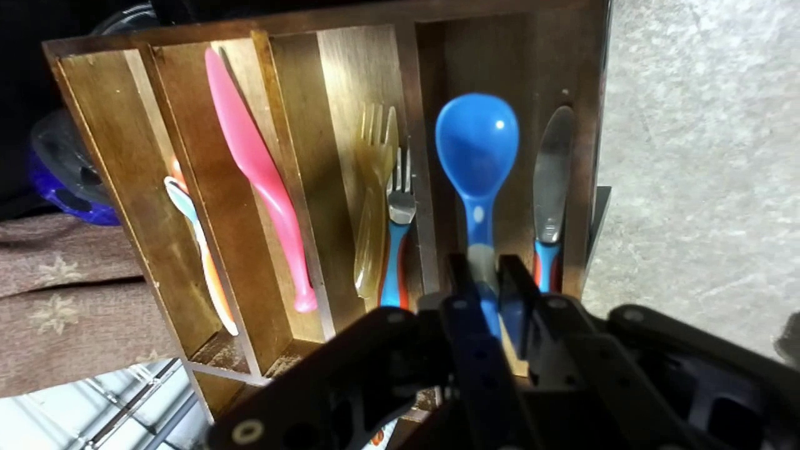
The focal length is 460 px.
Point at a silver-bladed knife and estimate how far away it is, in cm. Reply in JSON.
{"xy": [554, 178], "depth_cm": 21.5}
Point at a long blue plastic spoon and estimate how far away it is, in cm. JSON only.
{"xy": [479, 194], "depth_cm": 15.8}
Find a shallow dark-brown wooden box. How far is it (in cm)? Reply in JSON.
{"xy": [305, 107], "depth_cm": 23.9}
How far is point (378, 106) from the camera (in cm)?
24.6
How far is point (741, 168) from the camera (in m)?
0.808
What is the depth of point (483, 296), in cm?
15.6
